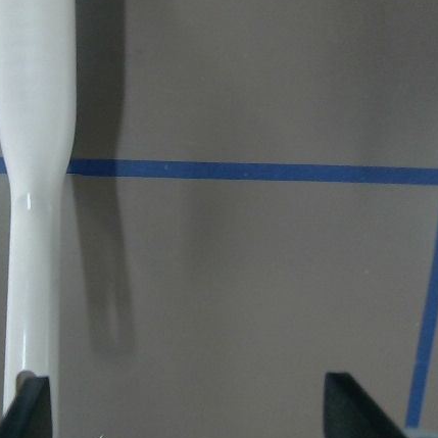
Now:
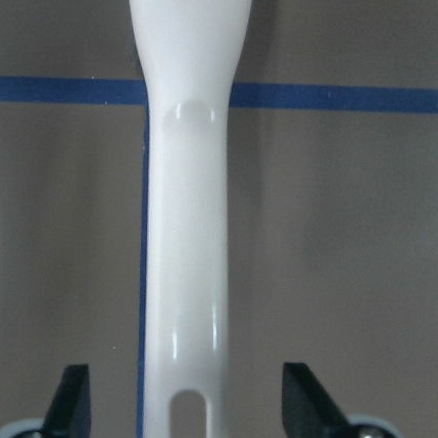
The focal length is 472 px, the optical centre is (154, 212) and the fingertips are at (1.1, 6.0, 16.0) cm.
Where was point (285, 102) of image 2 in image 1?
[135, 173]
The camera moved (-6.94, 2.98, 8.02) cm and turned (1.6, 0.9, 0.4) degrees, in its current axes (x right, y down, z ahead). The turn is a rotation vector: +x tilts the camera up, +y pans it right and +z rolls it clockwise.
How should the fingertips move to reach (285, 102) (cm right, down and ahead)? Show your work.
Match in image 1: (135, 173)
Lens distortion: small
With the camera's turn undone = (135, 173) rotated by (-1.6, -0.9, -0.4) degrees = (127, 186)
Shift in x = 127 - 285 = -158 px
Pixels from centre = 127 - 154 = -27 px
Depth = (focal length * move right - pixels from centre * move ahead) / shift = (472 * (-6.94) - (-27) * 8.02) / (-158) = (-3275.68 - (-216.54)) / (-158) = -3059.14 / (-158) = 19.4 cm
Right of the camera = (x - centre x) * depth / focal length = (285 - 154) * 19.4 / 472 = 5.4 cm
Down from the camera = (y - centre y) * depth / focal length = (102 - 212) * 19.4 / 472 = -4.5 cm
Offset = (right, down, depth) - fingertips = (5.4, -4.5, 19.4) - (1.1, 6.0, 16.0) = (4.3, -10.5, 3.4) cm
Between the fingers? no
